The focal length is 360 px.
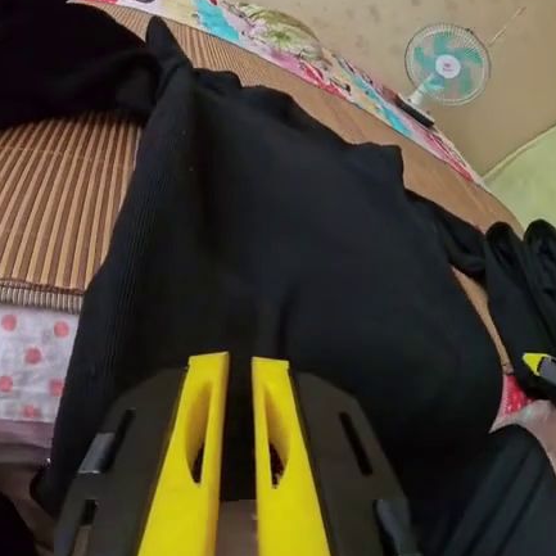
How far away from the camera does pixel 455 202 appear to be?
3.373ft

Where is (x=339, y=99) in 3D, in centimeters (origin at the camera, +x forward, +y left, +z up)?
(114.3, -20.6, 59.4)

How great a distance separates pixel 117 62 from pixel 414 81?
194.6cm

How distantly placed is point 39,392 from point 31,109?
0.304 meters

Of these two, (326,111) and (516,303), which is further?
(326,111)

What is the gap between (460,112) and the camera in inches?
86.20

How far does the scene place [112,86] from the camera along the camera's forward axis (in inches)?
14.09

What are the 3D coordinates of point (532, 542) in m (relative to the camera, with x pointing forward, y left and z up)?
(0.321, -0.352, -0.317)

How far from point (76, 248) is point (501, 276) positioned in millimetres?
749

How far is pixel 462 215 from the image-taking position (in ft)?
3.218

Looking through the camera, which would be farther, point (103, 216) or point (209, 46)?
point (209, 46)

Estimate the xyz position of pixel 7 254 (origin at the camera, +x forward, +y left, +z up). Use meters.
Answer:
(0.210, 0.185, 0.026)

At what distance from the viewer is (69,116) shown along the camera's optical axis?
0.359 metres

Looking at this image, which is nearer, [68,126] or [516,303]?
[68,126]

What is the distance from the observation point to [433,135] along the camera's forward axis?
1.747m

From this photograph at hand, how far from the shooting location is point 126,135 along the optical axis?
1.233ft

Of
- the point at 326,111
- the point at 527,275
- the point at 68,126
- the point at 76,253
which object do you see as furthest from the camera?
the point at 326,111

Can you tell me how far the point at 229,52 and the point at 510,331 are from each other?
3.046 feet

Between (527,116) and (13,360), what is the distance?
122.58 inches

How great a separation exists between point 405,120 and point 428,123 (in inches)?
13.27

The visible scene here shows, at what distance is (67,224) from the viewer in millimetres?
254

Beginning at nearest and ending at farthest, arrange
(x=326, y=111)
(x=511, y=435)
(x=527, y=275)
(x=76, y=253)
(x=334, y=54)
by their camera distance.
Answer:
(x=76, y=253) < (x=511, y=435) < (x=527, y=275) < (x=326, y=111) < (x=334, y=54)

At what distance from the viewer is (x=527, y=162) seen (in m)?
2.382
